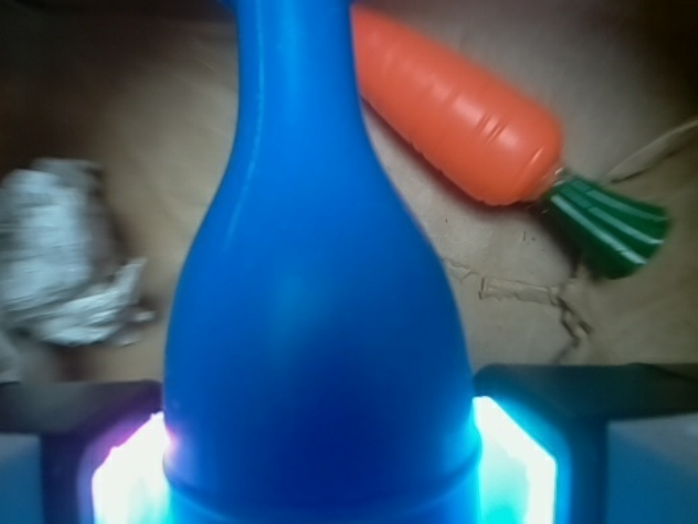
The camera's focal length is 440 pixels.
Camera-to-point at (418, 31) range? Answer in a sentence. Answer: The depth of the point at (418, 31) is 129 mm.
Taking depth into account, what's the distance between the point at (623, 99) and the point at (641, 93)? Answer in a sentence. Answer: Taking depth into account, the point at (623, 99) and the point at (641, 93) are 6 mm apart.
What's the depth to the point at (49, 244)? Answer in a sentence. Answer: Seen from the camera, the point at (49, 244) lies at a depth of 108 mm.
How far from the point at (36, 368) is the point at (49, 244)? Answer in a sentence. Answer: Measured in 3D, the distance from the point at (49, 244) to the point at (36, 368) is 36 mm.
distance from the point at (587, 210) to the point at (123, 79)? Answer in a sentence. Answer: The real-world distance between the point at (587, 210) and the point at (123, 79) is approximately 143 mm.
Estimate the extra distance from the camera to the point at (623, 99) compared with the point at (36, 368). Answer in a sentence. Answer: In this image, the point at (623, 99) is behind the point at (36, 368) by roughly 20 mm.
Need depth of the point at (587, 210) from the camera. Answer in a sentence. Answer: The range from the camera to the point at (587, 210) is 117 mm.
